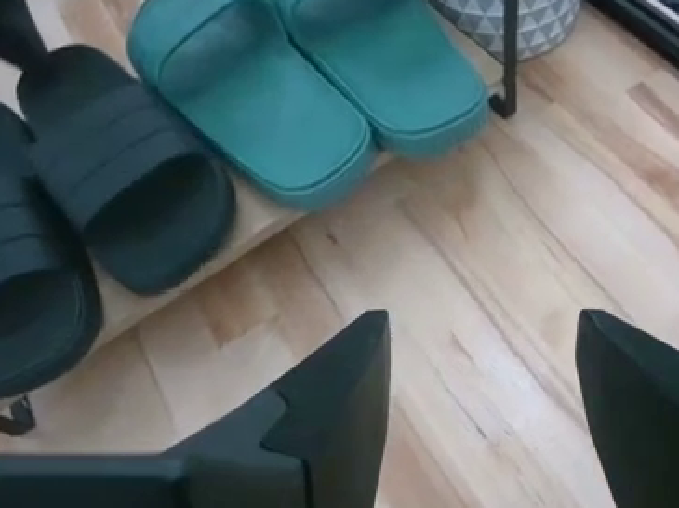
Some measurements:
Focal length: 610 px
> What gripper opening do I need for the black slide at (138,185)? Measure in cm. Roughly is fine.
about 9 cm
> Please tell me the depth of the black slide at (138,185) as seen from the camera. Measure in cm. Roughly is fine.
about 37 cm
